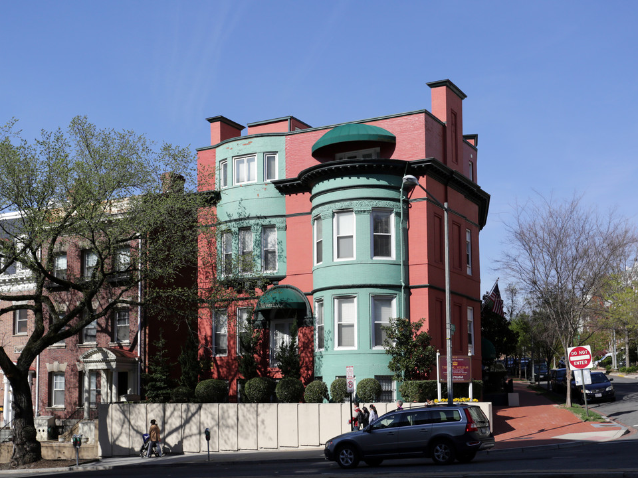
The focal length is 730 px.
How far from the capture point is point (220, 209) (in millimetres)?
36121

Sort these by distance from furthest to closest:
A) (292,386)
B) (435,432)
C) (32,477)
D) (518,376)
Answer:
(518,376) > (292,386) > (32,477) > (435,432)

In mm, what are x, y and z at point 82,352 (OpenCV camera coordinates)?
(-12175, 5823, 37443)

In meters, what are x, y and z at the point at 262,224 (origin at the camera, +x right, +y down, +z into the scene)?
(-2.68, -0.72, 34.77)

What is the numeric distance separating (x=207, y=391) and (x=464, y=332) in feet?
39.6

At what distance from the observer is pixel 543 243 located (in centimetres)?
3606

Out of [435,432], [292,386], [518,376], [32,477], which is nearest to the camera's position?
[435,432]

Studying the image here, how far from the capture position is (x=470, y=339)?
34867 millimetres

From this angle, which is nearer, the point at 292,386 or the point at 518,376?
the point at 292,386

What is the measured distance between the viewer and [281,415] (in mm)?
28259

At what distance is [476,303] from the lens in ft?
117

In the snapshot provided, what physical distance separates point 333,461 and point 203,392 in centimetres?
1269

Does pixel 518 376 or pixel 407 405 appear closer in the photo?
pixel 407 405

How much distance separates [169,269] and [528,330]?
29.3 meters

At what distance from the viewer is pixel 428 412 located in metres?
19.7

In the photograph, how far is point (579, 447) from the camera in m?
21.8

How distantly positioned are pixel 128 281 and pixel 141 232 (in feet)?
12.1

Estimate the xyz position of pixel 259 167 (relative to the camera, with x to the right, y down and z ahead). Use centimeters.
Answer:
(-287, -345, 3511)

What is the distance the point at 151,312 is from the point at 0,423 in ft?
38.2

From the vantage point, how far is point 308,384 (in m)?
30.9

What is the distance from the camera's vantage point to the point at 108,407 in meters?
31.3

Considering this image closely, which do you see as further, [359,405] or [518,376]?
[518,376]

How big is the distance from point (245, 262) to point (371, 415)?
1022 cm
